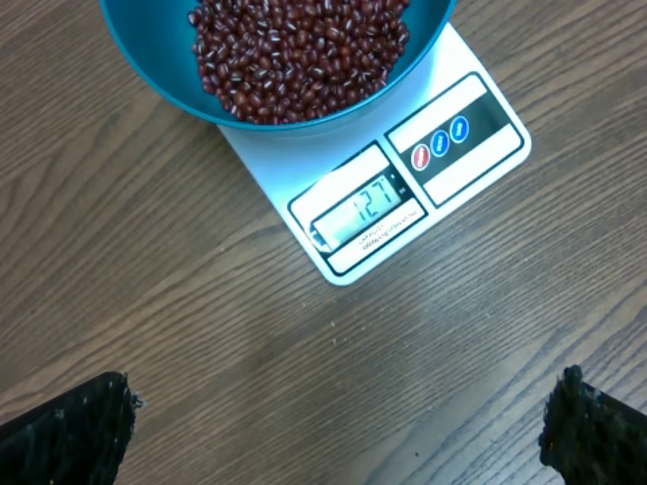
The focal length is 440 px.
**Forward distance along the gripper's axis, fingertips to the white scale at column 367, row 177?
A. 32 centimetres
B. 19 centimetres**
B.

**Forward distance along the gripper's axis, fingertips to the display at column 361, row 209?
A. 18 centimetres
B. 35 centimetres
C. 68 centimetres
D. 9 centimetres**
A.

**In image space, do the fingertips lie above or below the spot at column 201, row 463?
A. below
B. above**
B.

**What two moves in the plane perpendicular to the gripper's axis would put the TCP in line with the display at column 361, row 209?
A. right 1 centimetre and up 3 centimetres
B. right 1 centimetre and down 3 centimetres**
B.

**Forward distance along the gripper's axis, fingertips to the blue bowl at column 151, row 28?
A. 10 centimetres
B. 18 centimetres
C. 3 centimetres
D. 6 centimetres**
B.

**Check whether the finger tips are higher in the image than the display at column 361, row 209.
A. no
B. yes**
A.

